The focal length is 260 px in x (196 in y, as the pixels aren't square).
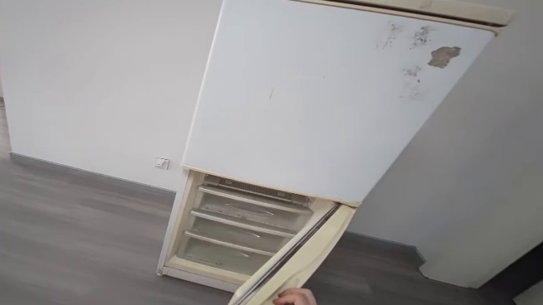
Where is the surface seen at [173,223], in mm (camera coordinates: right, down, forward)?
(-363, 351, 926)

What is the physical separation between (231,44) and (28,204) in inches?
68.63

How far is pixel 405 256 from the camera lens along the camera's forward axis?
1815 mm

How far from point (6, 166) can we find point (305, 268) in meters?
2.16

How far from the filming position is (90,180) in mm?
1525

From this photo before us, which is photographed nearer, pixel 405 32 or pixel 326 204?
pixel 405 32

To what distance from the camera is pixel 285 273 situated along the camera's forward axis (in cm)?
49.0

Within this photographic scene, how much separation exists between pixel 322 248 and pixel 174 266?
2.661ft

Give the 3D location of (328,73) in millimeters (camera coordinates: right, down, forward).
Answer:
(113, -219, 565)

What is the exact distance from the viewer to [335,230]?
665mm

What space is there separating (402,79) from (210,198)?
701mm

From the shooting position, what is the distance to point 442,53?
1.857 ft

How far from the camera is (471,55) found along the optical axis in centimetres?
58.1

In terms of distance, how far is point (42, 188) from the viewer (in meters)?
1.42

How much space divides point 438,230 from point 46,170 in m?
2.51

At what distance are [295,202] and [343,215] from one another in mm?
230

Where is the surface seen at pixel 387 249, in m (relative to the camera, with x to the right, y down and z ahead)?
(0.656, 0.753, 1.791)

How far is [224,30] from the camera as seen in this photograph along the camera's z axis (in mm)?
507

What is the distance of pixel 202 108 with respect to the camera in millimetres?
610
